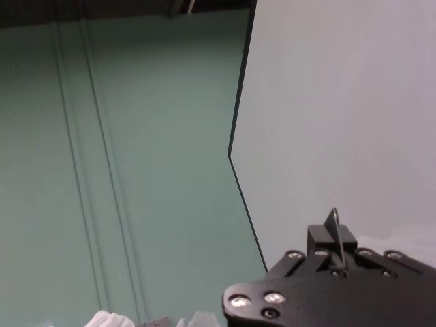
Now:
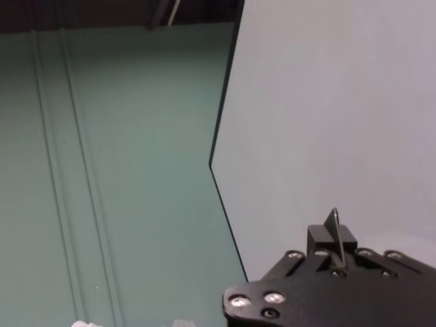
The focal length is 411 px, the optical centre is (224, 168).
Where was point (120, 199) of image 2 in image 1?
[141, 190]
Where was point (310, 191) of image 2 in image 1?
[330, 183]
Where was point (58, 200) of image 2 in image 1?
[81, 191]
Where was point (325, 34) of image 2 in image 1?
[345, 12]
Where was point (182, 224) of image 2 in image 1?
[204, 214]
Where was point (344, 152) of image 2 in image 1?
[366, 141]
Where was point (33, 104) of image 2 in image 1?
[55, 96]
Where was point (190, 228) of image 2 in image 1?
[211, 219]
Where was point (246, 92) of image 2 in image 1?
[263, 79]
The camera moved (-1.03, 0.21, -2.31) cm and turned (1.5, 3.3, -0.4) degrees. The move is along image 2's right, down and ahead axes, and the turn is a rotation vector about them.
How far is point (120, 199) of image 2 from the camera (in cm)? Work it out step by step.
Same point in image 1: (141, 190)
Lens distortion: small
With the camera's turn undone = (141, 190) rotated by (-1.5, -3.3, 0.4) degrees = (116, 201)
Disparity in x = 116 - 120 = -4 px, too small to triangulate
Depth by eye ~ 154.5 cm
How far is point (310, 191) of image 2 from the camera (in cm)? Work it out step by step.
Same point in image 1: (330, 183)
Lens distortion: small
With the camera's turn undone = (330, 183) rotated by (-1.5, -3.3, 0.4) degrees = (305, 194)
Disparity in x = 305 - 310 = -5 px, too small to triangulate
Depth by eye ~ 47.3 cm
